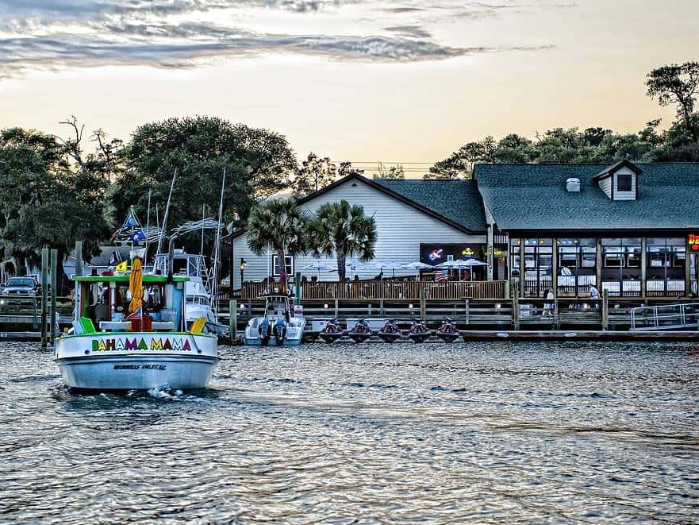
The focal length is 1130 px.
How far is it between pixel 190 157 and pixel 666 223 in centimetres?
3313

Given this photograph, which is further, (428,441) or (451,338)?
(451,338)

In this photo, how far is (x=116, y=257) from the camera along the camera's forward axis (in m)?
44.7

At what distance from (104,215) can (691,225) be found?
40974 mm

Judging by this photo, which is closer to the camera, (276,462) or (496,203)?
(276,462)

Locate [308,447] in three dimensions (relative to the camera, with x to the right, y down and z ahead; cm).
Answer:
(-73, 329, 2014)

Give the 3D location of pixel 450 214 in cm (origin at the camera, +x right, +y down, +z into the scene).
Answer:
(552, -261, 6235)

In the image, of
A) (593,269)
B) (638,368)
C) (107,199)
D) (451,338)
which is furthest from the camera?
(107,199)

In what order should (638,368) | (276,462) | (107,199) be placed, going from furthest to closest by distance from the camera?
(107,199)
(638,368)
(276,462)

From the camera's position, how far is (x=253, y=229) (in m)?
55.4

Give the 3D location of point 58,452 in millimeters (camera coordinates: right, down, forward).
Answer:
(-5083, 3311, 19640)

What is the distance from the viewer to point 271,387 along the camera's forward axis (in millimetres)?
29094

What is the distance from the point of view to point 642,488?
55.9 feet

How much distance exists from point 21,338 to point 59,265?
31.1 m

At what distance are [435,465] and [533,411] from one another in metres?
7.01

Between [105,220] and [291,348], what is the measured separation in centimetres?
3803

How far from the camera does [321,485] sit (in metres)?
17.1

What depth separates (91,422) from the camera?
74.8ft

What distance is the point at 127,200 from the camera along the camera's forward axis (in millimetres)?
75594

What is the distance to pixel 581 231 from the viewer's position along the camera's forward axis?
56.3 meters

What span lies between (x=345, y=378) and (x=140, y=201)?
43.8m

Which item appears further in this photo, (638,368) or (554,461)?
(638,368)

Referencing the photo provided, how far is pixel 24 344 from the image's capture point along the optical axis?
46.5 meters
